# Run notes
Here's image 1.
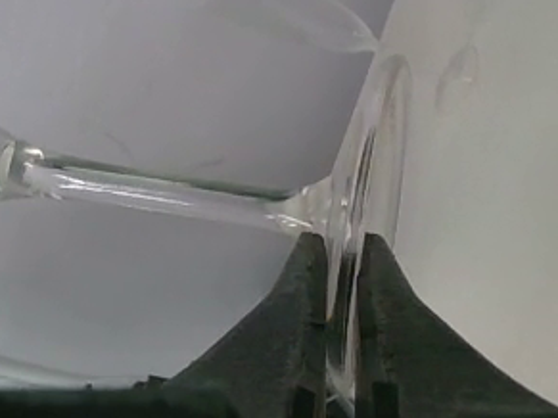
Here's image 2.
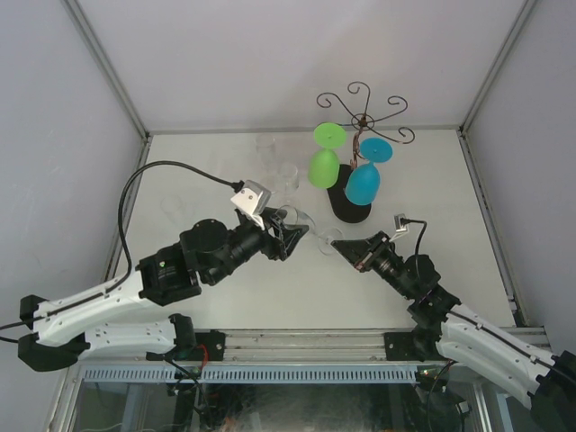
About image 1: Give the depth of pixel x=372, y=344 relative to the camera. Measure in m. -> 0.091 m.
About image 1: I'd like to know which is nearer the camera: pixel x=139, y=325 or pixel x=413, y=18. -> Pixel x=413, y=18.
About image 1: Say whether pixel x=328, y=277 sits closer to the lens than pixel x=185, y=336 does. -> Yep.
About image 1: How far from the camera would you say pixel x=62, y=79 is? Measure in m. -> 0.784 m.
